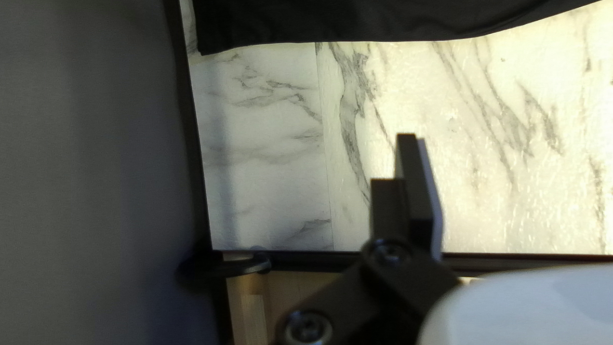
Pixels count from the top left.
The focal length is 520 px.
* **measured depth of pixel [477, 138]:** 53.6 cm
* **pixel [28, 321] camera distance:** 45.9 cm
* **camera depth of pixel [534, 250]:** 54.5 cm
* **pixel [437, 184] z distance from camera:** 56.1 cm
